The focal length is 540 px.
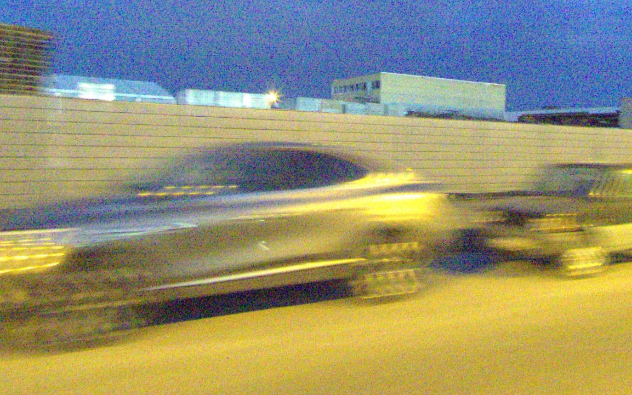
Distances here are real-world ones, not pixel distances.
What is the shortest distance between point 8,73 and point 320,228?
569 inches

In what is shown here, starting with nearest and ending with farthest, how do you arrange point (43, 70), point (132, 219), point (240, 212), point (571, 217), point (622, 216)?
point (132, 219) < point (240, 212) < point (571, 217) < point (622, 216) < point (43, 70)

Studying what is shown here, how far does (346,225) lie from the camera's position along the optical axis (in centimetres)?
514

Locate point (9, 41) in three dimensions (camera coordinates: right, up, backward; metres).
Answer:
(-8.53, 4.23, -15.81)

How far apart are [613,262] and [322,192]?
456 cm

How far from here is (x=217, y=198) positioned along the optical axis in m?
4.60

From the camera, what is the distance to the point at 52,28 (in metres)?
16.2

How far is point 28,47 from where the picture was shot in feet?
52.7

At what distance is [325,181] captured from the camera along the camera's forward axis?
5.07 m

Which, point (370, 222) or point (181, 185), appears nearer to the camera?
point (181, 185)

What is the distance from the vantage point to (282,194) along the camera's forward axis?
15.9 feet

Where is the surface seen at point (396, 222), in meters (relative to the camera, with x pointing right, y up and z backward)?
(0.82, -0.24, -5.42)

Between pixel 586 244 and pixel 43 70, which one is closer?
pixel 586 244

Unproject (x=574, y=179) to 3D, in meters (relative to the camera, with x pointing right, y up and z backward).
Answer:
(4.07, 0.26, -8.12)

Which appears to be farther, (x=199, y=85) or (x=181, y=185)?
(x=199, y=85)

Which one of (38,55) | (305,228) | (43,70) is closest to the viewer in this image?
(305,228)

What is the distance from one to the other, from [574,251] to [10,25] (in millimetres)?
15860

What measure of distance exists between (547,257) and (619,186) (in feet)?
4.39

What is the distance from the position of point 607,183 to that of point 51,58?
50.6 ft

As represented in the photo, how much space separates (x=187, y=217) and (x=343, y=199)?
4.72 feet

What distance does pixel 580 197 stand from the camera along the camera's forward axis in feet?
21.4

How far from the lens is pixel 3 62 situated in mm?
15811

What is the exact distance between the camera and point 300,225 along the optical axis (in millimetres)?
4927
